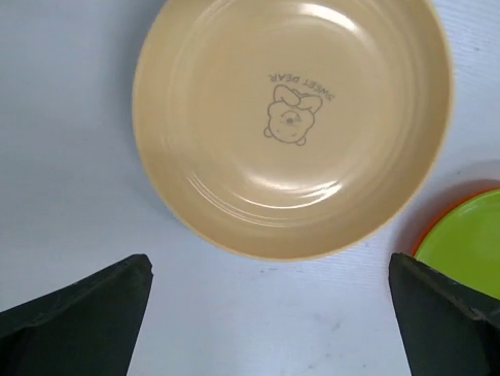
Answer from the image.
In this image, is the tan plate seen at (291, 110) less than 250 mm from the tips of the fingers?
Yes.
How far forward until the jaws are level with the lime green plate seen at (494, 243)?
122 mm.
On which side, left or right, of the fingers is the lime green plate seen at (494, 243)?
Right.
